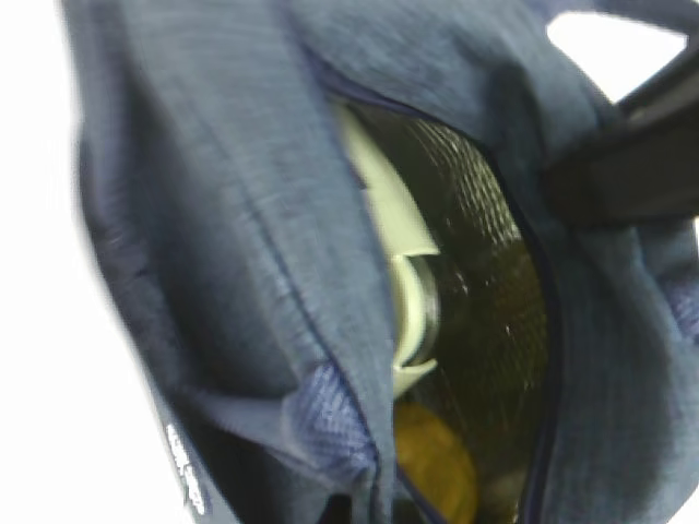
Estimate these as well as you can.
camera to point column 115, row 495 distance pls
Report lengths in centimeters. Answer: Roughly 22.5 cm.
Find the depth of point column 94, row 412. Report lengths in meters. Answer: Roughly 0.228 m.
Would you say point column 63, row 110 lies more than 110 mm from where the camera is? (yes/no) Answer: Yes.
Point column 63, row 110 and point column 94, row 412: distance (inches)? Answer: Roughly 5.3 in.
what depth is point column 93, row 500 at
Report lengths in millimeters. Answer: Roughly 223 mm.
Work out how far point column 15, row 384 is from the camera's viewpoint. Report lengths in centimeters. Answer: Roughly 22.3 cm.
